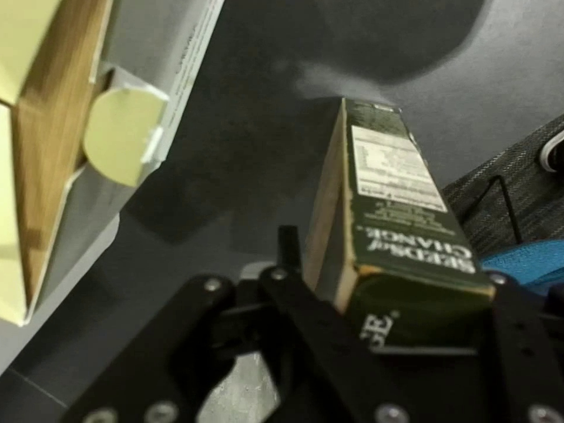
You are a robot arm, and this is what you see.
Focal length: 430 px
From where the picture was taken, point (365, 79) is about 24.9cm away.
Comparing point (540, 48) with point (439, 239), the object at greater depth is point (540, 48).
As for point (329, 42) and point (490, 289), the farther away is point (329, 42).
Point (386, 365) is at a depth of 9.1cm.
In the real scene, point (386, 365) and point (329, 42) are separated by 19.8cm, point to point.
